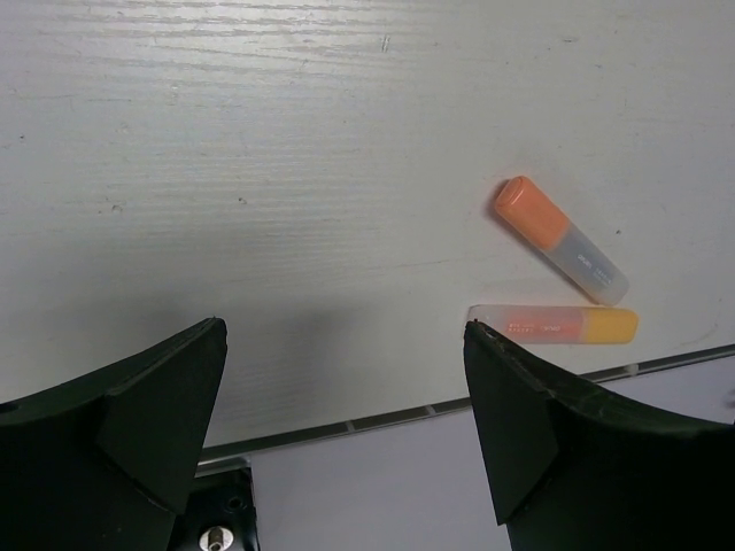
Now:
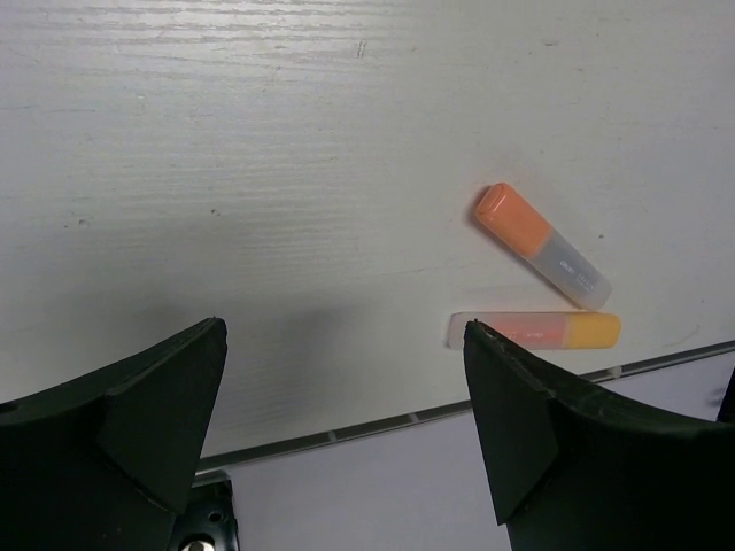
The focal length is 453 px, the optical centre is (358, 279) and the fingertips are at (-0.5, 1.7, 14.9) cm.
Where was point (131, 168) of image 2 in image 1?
[163, 156]
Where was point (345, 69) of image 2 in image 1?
[369, 63]
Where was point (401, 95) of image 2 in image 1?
[423, 89]
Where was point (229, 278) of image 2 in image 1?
[249, 267]
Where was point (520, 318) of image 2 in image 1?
[538, 311]
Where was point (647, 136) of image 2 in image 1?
[664, 132]
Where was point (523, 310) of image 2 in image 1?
[540, 304]
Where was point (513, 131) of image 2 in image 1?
[533, 125]
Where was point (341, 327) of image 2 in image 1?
[356, 320]
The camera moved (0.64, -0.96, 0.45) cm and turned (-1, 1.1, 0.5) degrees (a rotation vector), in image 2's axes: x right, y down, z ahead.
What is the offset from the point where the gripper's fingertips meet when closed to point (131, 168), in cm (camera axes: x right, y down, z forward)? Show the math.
Match in image 1: (163, 156)
Lens distortion: small
Without the rotation = (163, 156) rotated by (1, -1.1, -0.5) degrees = (150, 148)
Disparity in y = 148 - 168 = -20 px
Pixels from centre = 148 - 279 = -131 px
Depth = (focal length × move down - pixels from centre × move ahead) / disparity = (453 × (-0.96) - (-131) × 0.45) / (-20) = (-434.88 - (-58.95)) / (-20) = -375.93 / (-20) = 18.8 cm
Right of the camera = (x - centre x) × depth / focal length = (131 - 358) × 18.8 / 453 = -9.4 cm
Down from the camera = (y - centre y) × depth / focal length = (168 - 279) × 18.8 / 453 = -4.6 cm
Offset = (right, down, depth) - fingertips = (-9.4, -4.6, 18.8) - (-0.5, 1.7, 14.9) = (-8.9, -6.3, 3.9) cm
Would the fingertips close on that exact spot? no
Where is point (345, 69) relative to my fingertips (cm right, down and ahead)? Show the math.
Match in image 1: (369, 63)
Lens distortion: small
Without the rotation = (369, 63) rotated by (1, -1.1, -0.5) degrees = (358, 53)
Disparity in y = 53 - 69 = -16 px
Pixels from centre = 53 - 279 = -226 px
Depth = (focal length × move down - pixels from centre × move ahead) / disparity = (453 × (-0.96) - (-226) × 0.45) / (-16) = (-434.88 - (-101.7)) / (-16) = -333.18 / (-16) = 20.8 cm
Right of the camera ≈ -0.6 cm
Down from the camera ≈ -9.8 cm
Offset = (right, down, depth) - fingertips = (-0.6, -9.8, 20.8) - (-0.5, 1.7, 14.9) = (-0.1, -11.5, 5.9) cm
Would the fingertips close on that exact spot? no
